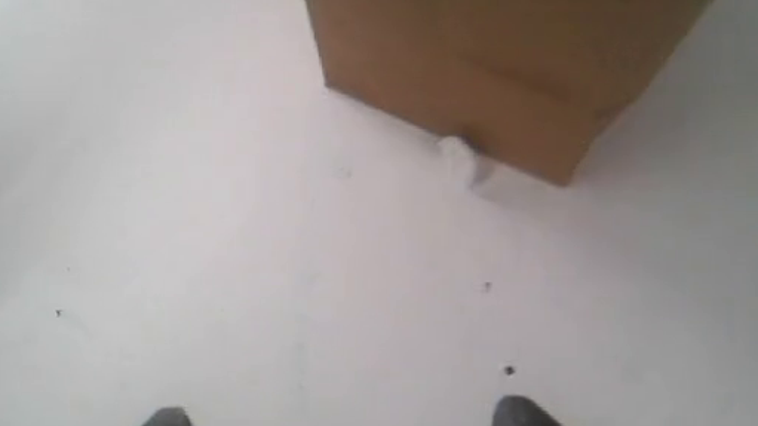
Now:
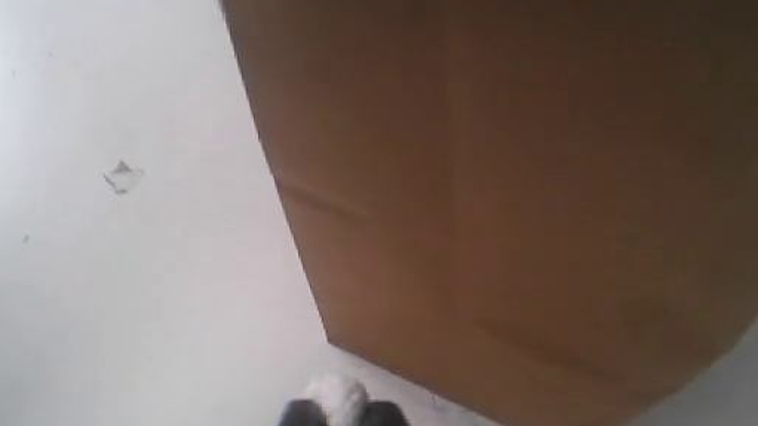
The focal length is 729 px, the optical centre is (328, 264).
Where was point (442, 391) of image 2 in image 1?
[434, 125]
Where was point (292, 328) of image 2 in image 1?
[293, 76]
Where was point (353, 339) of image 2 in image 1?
[352, 76]
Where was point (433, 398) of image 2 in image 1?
[426, 135]
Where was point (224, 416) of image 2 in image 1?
[230, 155]
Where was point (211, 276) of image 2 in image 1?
[212, 28]
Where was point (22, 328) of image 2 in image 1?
[31, 79]
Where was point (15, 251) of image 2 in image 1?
[16, 6]
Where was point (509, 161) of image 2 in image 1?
out of view
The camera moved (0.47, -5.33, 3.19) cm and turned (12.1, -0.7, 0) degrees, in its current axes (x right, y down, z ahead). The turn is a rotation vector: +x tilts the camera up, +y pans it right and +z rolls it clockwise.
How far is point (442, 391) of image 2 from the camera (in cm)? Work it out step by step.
Same point in image 1: (434, 125)
Lens distortion: small
Corrected for the turn = (434, 125) rotated by (-12.1, 0.7, 0) degrees = (441, 280)
Parallax in y = 280 − 391 = -111 px
Pixels from centre = 280 − 264 = 16 px
Depth = (focal length × move down − pixels from centre × move ahead) ÷ parallax = (729 × (-5.33) − 16 × 3.19) ÷ (-111) = (-3885.57 − 51.04) ÷ (-111) = -3936.61 ÷ (-111) = 35.5 cm
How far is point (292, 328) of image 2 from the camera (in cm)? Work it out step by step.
Same point in image 1: (293, 76)
Lens distortion: small
Corrected for the turn = (293, 76) rotated by (-12.1, 0.7, 0) degrees = (303, 234)
Parallax in y = 234 − 328 = -94 px
Pixels from centre = 234 − 264 = -30 px
Depth = (focal length × move down − pixels from centre × move ahead) ÷ parallax = (729 × (-5.33) − (-30) × 3.19) ÷ (-94) = (-3885.57 − (-95.7)) ÷ (-94) = -3789.87 ÷ (-94) = 40.3 cm
